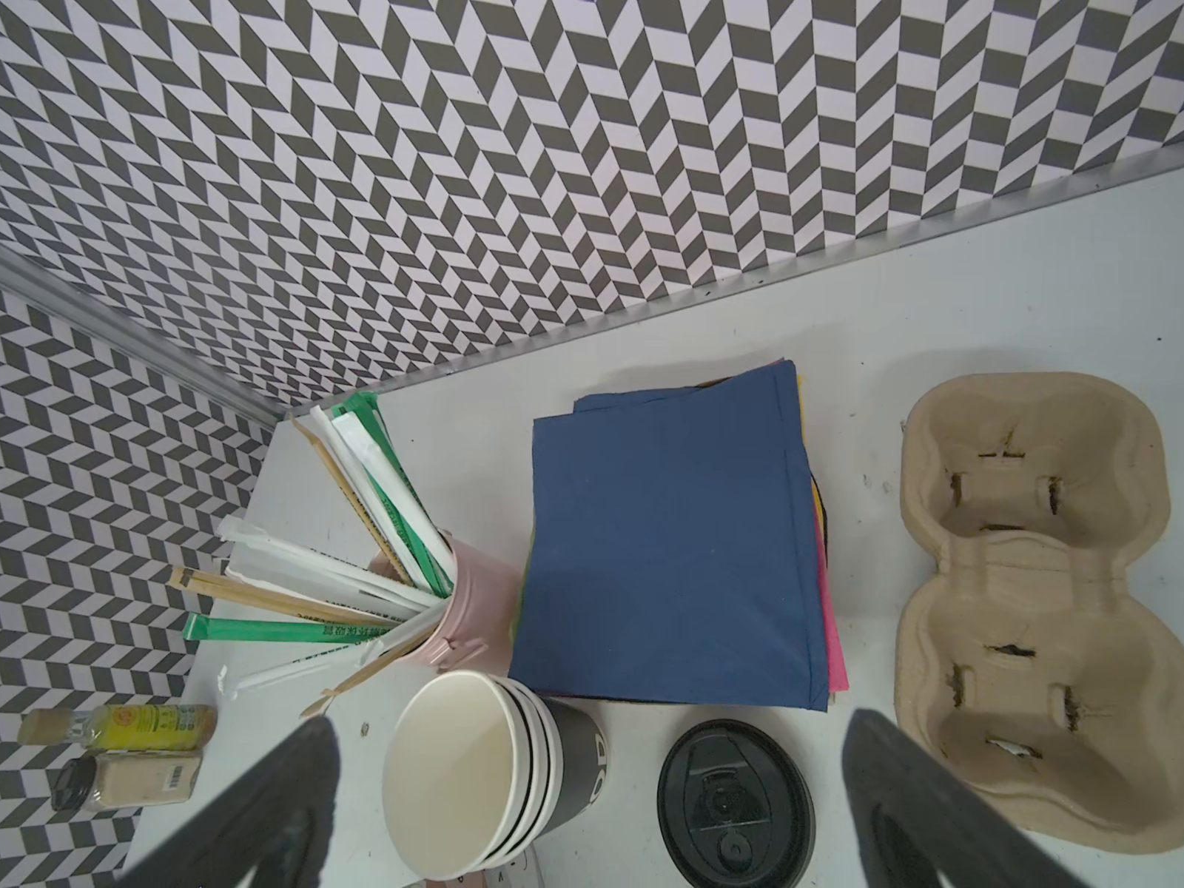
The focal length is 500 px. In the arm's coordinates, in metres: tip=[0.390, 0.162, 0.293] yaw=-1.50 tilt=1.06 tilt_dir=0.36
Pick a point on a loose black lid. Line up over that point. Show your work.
Loose black lid: pixel (735, 800)
Going straight down, the gripper lands at: (744, 759)
Offset right in the image ≈ -0.007 m
Offset up in the image ≈ -0.019 m
Image right, in the arm's axes = (cos(yaw), sin(yaw)) = (cos(-1.50), sin(-1.50)) = (0.071, -0.997)
Image up, in the arm's axes = (-sin(yaw), cos(yaw)) = (0.997, 0.071)
Move = offset right × image right + offset up × image up = -0.007 × (0.071, -0.997) + (-0.019) × (0.997, 0.071) = (-0.019, 0.006) m
Target = tip + move = (0.390, 0.162) + (-0.019, 0.006) = (0.371, 0.168) m
Length of the move = √((-0.019)² + 0.006²) = 0.01992 m
Lined up to begin with (within 0.02 m)? 0.01992 < 0.02, so yes
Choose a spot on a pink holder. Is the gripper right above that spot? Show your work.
Pink holder: pixel (481, 609)
Going straight down, the gripper lands at: (744, 759)
Offset right in the image ≈ -0.160 m
Offset up in the image ≈ 0.087 m
Image right, in the arm's axes = (cos(yaw), sin(yaw)) = (cos(-1.50), sin(-1.50)) = (0.071, -0.997)
Image up, in the arm's axes = (-sin(yaw), cos(yaw)) = (0.997, 0.071)
Move = offset right × image right + offset up × image up = -0.160 × (0.071, -0.997) + 0.087 × (0.997, 0.071) = (0.075, 0.166) m
Target = tip + move = (0.390, 0.162) + (0.075, 0.166) = (0.465, 0.328) m
Length of the move = √(0.075² + 0.166²) = 0.182 m
Lined up (within 0.02 m)? 0.182 ≥ 0.02, so no
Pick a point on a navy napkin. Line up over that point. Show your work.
Navy napkin: pixel (670, 553)
Going straight down, the gripper lands at: (744, 759)
Offset right in the image ≈ -0.023 m
Offset up in the image ≈ 0.111 m
Image right, in the arm's axes = (cos(yaw), sin(yaw)) = (cos(-1.50), sin(-1.50)) = (0.071, -0.997)
Image up, in the arm's axes = (-sin(yaw), cos(yaw)) = (0.997, 0.071)
Move = offset right × image right + offset up × image up = -0.023 × (0.071, -0.997) + 0.111 × (0.997, 0.071) = (0.109, 0.031) m
Target = tip + move = (0.390, 0.162) + (0.109, 0.031) = (0.499, 0.193) m
Length of the move = √(0.109² + 0.031²) = 0.113 m
Lined up to begin with (within 0.02 m)? 0.113 ≥ 0.02, so no
